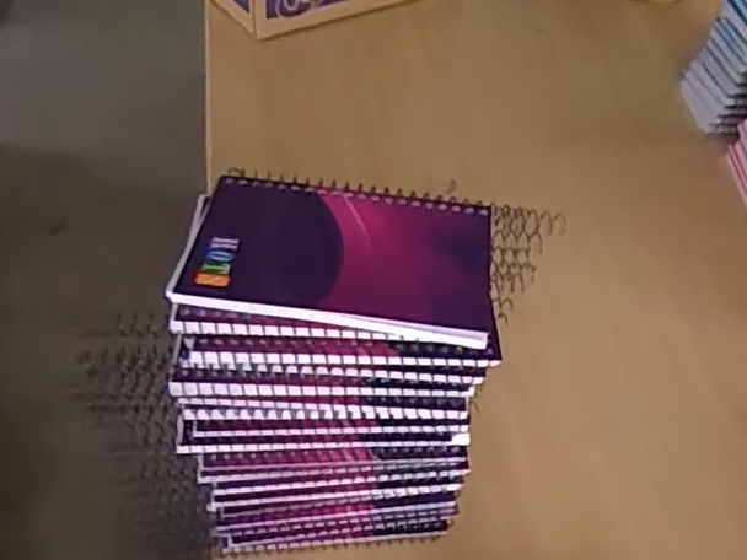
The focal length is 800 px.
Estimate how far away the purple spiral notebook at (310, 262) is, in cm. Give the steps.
Edges: (189, 239), (490, 278)
Physical size ≈ 13.2 cm
Size in the image = √((490 - 189)² + (278 - 239)²) = 304 px
Distance = focal length · physical size / size in the image = 800 · 13.2 / 304 = 34.7 cm
